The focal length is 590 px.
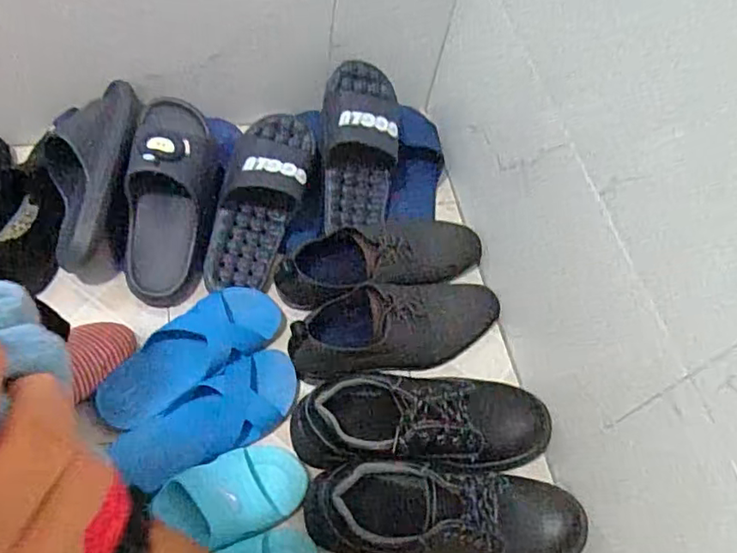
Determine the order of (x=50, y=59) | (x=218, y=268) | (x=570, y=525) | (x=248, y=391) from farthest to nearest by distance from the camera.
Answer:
(x=50, y=59), (x=218, y=268), (x=248, y=391), (x=570, y=525)

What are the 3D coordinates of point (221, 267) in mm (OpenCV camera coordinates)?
(-199, -12, 785)

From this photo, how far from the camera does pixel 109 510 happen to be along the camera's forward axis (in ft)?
1.229

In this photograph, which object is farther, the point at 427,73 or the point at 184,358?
the point at 427,73

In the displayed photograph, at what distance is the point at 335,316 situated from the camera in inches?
27.17

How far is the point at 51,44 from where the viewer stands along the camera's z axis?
2.862ft

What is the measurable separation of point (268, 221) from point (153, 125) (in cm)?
19.6

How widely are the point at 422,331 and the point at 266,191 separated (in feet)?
0.906

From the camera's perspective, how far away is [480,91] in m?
0.991

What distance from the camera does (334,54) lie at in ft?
3.003

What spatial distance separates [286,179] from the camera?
782 mm

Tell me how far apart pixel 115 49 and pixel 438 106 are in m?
0.517

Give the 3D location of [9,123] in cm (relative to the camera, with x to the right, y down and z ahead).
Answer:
(-61.1, -26.1, 95.6)

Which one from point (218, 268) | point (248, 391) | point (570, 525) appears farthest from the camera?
point (218, 268)

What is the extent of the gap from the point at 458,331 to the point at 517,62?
426 millimetres

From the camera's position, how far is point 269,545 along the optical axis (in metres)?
0.620

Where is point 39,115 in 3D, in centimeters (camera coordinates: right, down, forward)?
(-56.5, -27.6, 96.9)

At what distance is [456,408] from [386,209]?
0.320 meters

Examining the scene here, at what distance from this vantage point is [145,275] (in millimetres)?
765

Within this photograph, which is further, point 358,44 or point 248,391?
point 358,44

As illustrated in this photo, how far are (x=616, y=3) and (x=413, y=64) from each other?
277 mm

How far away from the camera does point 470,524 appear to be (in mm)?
573
